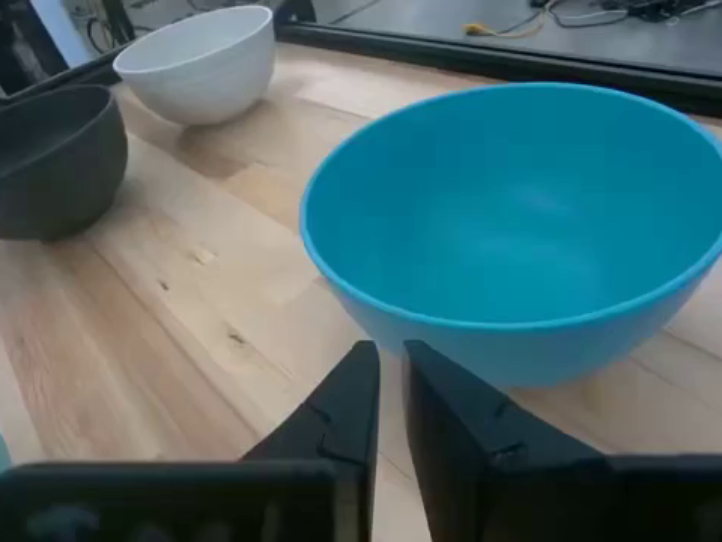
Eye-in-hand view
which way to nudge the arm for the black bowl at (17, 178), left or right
Left
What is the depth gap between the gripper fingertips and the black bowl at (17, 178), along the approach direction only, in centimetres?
20.6 cm
